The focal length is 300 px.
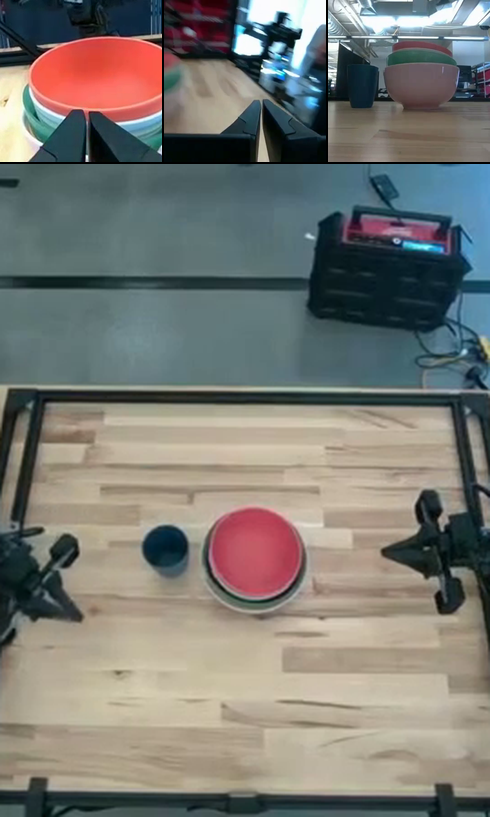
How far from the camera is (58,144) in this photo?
0.248 ft

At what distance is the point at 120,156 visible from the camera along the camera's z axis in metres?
0.071

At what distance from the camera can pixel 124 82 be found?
0.334 m

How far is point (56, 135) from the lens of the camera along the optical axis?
8.1 centimetres

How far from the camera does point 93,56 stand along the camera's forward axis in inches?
13.64

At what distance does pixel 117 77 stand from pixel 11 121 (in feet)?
0.761

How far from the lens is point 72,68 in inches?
13.34

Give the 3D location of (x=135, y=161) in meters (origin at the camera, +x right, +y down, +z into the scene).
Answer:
(0.012, 0.018, 0.069)

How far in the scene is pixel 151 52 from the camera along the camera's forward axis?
0.321 metres

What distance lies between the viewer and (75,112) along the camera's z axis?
0.102 meters

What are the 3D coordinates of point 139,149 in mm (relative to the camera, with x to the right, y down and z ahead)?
(14, 17, 75)

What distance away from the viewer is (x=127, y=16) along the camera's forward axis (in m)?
1.386

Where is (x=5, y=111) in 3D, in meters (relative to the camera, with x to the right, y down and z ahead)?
(-0.137, 0.055, 0.531)
